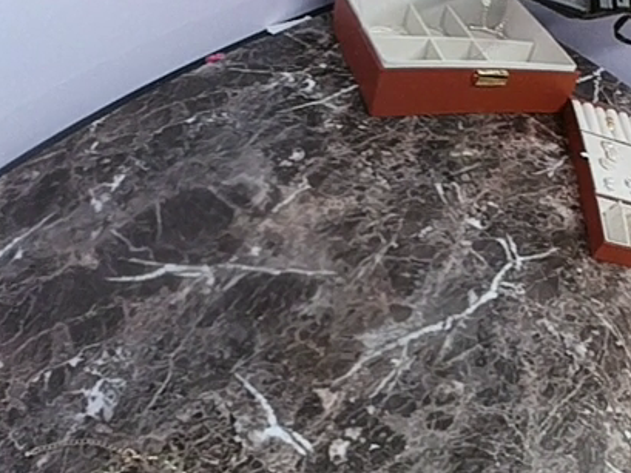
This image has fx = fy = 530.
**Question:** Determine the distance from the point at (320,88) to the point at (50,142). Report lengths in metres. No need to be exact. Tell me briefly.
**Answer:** Around 0.28 m.

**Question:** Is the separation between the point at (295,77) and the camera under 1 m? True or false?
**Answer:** true

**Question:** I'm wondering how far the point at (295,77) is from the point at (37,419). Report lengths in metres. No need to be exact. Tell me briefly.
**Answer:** Roughly 0.40 m in a straight line.

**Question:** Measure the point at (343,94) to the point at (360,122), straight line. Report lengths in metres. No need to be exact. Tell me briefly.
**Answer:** The distance is about 0.05 m.

